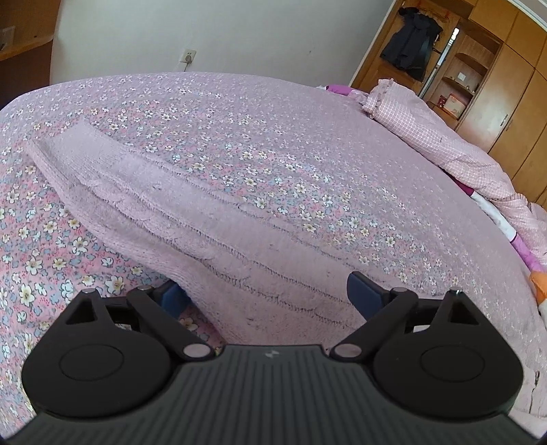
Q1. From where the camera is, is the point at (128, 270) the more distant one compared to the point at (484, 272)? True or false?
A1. False.

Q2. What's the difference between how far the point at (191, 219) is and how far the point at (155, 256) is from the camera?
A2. 4.1 centimeters.

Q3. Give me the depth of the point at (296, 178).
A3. 26.5 centimeters.

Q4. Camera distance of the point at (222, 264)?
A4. 15.2 centimeters.

